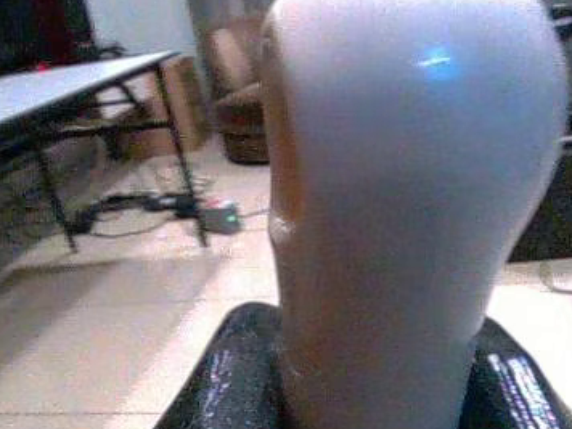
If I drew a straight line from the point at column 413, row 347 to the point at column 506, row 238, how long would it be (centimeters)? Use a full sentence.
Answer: From the point at column 413, row 347 to the point at column 506, row 238 it is 1.3 cm.
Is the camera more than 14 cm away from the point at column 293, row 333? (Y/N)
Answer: N
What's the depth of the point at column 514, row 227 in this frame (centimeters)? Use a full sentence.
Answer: The distance from the camera to the point at column 514, row 227 is 6.1 cm.
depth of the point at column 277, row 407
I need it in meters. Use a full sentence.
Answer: Measured from the camera, the point at column 277, row 407 is 0.067 m away.
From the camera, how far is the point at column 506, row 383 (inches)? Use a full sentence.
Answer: In camera coordinates, the point at column 506, row 383 has a depth of 2.7 in.
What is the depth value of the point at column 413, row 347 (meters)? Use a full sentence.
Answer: The point at column 413, row 347 sits 0.059 m from the camera.
